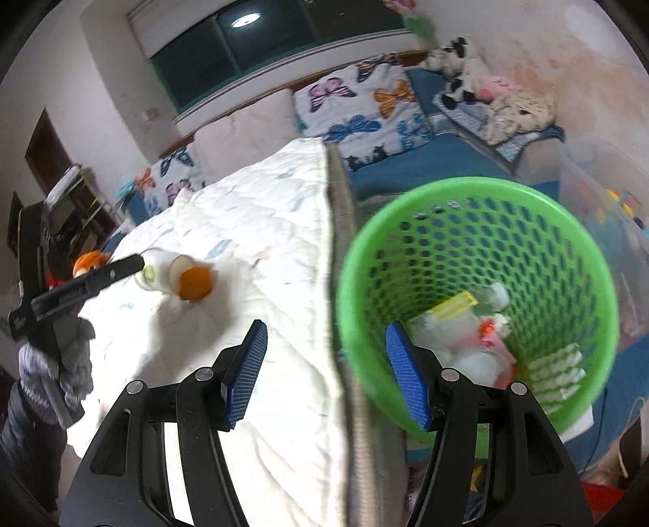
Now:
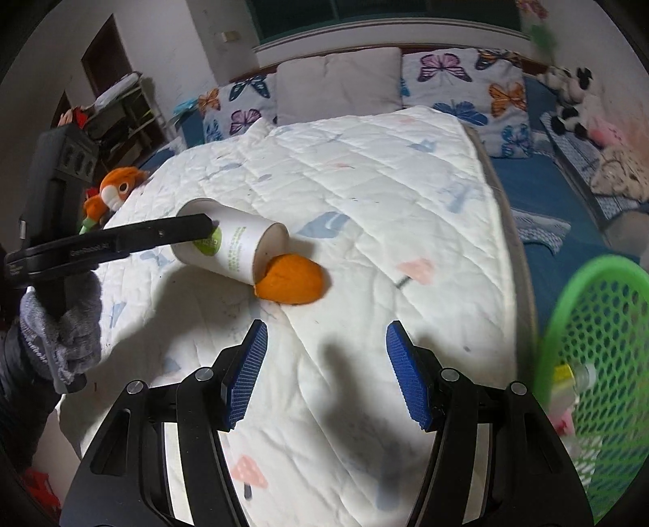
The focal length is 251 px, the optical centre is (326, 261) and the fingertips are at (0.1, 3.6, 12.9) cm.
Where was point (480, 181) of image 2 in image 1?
[321, 182]
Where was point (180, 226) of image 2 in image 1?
[123, 266]
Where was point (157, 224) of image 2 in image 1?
[107, 268]
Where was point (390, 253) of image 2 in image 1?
[251, 250]
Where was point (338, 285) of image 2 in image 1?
[222, 277]
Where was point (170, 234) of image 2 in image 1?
[118, 273]
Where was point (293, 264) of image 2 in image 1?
[194, 272]
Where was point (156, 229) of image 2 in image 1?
[108, 272]
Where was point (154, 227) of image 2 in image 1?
[106, 270]
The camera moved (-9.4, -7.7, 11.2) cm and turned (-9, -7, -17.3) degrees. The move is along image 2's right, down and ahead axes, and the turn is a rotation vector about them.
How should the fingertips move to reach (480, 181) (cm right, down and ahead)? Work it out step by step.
In image 1: (321, 182)
Lens distortion: too large to triangulate
Estimated depth ≈ 23.4 cm
Right of the camera ≈ 17.3 cm
Down from the camera ≈ -9.1 cm
From the fingertips = (right, down, depth) - fingertips = (17.3, -9.1, 23.4) - (0.1, 3.6, 12.9) = (17.2, -12.7, 10.5) cm
Between the fingers? no
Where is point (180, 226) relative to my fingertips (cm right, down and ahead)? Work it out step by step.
In image 1: (123, 266)
Lens distortion: too large to triangulate
Estimated depth ≈ 15.1 cm
Right of the camera ≈ -10.1 cm
Down from the camera ≈ -2.5 cm
From the fingertips = (right, down, depth) - fingertips = (-10.1, -2.5, 15.1) - (0.1, 3.6, 12.9) = (-10.2, -6.1, 2.2) cm
Between the fingers? no
